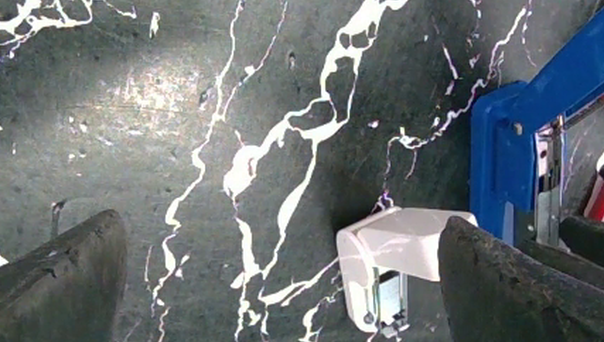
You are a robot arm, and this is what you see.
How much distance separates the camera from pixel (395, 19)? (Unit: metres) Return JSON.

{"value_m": 0.228}

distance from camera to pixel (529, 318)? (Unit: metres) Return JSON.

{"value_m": 0.094}

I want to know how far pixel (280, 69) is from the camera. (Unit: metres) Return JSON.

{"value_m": 0.215}

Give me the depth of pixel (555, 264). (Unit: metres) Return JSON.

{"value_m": 0.248}

